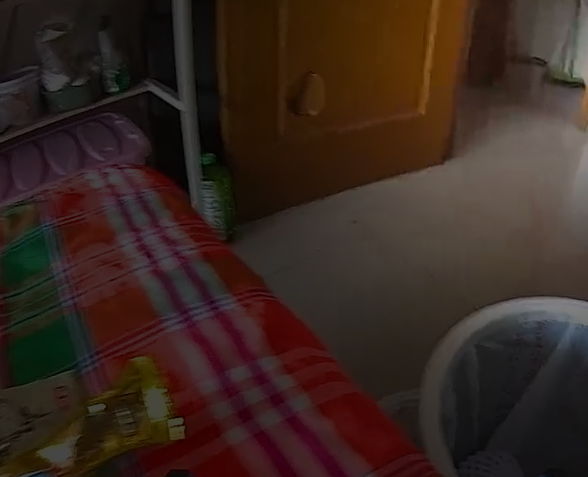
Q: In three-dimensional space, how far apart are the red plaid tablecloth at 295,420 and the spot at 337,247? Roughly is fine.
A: 1.1 meters
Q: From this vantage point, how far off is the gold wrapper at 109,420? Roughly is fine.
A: 0.2 meters
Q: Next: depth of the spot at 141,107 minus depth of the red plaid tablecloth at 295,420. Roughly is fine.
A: 1.1 meters
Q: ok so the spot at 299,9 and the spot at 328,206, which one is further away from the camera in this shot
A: The spot at 328,206
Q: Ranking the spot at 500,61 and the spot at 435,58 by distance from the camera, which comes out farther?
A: The spot at 500,61
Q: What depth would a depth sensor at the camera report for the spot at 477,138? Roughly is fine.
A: 1.9 meters
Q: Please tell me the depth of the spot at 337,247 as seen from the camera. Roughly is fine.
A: 1.3 meters
